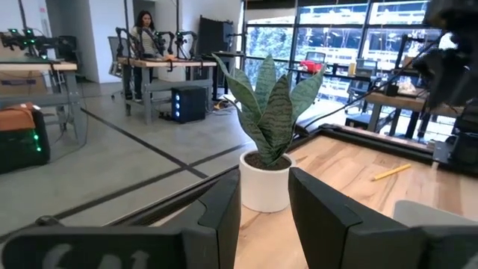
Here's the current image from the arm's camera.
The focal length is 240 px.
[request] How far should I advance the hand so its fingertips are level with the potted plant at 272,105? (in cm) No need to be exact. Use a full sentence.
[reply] Measured along the approach axis, the fingertips are short of the potted plant at 272,105 by 22 cm.
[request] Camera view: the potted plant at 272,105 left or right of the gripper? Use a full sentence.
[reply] To reach the potted plant at 272,105, the hand has to go right.
